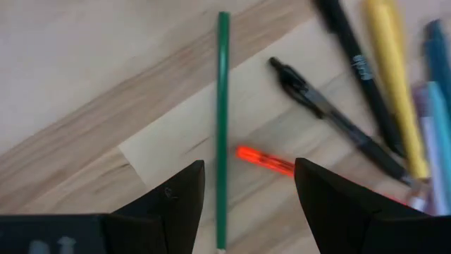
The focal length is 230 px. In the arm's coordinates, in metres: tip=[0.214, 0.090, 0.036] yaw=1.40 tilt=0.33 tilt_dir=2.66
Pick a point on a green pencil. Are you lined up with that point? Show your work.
Green pencil: at (222, 127)
Spot straight below the gripper: (236, 155)
Offset right in the picture ≈ -0.009 m
Offset up in the picture ≈ 0.019 m
Picture right, in the arm's axes = (cos(yaw), sin(yaw)) = (cos(1.40), sin(1.40)) = (0.170, 0.985)
Picture up, in the arm's axes = (-sin(yaw), cos(yaw)) = (-0.985, 0.170)
Move = offset right × picture right + offset up × picture up = -0.009 × (0.170, 0.985) + 0.019 × (-0.985, 0.170) = (-0.020, -0.006) m
Goal = tip + move = (0.214, 0.090) + (-0.020, -0.006) = (0.194, 0.084) m
Length of the move = √((-0.020)² + (-0.006)²) = 0.021 m
Lined up (within 0.02 m)? 0.021 ≥ 0.02, so no
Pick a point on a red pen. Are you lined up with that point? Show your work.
Red pen: at (264, 161)
Spot straight below the gripper: (236, 155)
Offset right in the picture ≈ 0.020 m
Offset up in the picture ≈ -0.005 m
Picture right, in the arm's axes = (cos(yaw), sin(yaw)) = (cos(1.40), sin(1.40)) = (0.170, 0.985)
Picture up, in the arm's axes = (-sin(yaw), cos(yaw)) = (-0.985, 0.170)
Move = offset right × picture right + offset up × picture up = 0.020 × (0.170, 0.985) + (-0.005) × (-0.985, 0.170) = (0.008, 0.019) m
Goal = tip + move = (0.214, 0.090) + (0.008, 0.019) = (0.222, 0.109) m
Length of the move = √(0.008² + 0.019²) = 0.021 m
Lined up (within 0.02 m)? 0.021 ≥ 0.02, so no
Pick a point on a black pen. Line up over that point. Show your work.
Black pen: at (333, 118)
Spot straight below the gripper: (236, 155)
Offset right in the picture ≈ 0.068 m
Offset up in the picture ≈ 0.025 m
Picture right, in the arm's axes = (cos(yaw), sin(yaw)) = (cos(1.40), sin(1.40)) = (0.170, 0.985)
Picture up, in the arm's axes = (-sin(yaw), cos(yaw)) = (-0.985, 0.170)
Move = offset right × picture right + offset up × picture up = 0.068 × (0.170, 0.985) + 0.025 × (-0.985, 0.170) = (-0.013, 0.071) m
Goal = tip + move = (0.214, 0.090) + (-0.013, 0.071) = (0.201, 0.161) m
Length of the move = √((-0.013)² + 0.071²) = 0.072 m
Lined up before the move (within 0.02 m)? 0.072 ≥ 0.02, so no
